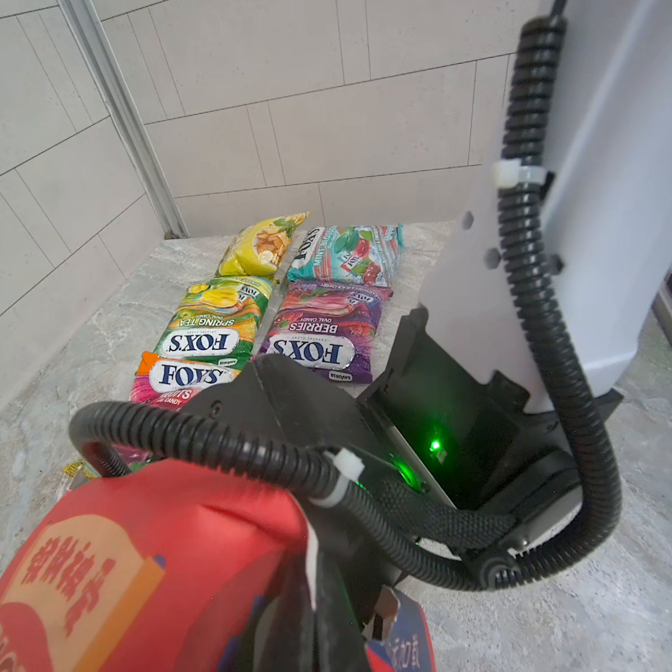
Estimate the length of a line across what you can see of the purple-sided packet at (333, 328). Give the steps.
Actual size ≈ 11.6 cm
Edge pixels: (276, 315), (373, 337)
Apparent size = √((373 - 276)² + (337 - 315)²) = 99 px
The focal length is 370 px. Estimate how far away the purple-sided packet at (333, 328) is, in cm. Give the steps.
Distance = focal length × actual size / apparent size = 370 × 11.6 / 99 = 43.4 cm
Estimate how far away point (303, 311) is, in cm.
42.8
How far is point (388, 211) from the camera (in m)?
0.668
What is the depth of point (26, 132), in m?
0.514
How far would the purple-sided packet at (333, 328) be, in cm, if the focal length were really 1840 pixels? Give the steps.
Distance = focal length × actual size / apparent size = 1840 × 11.6 / 99 = 215.6 cm
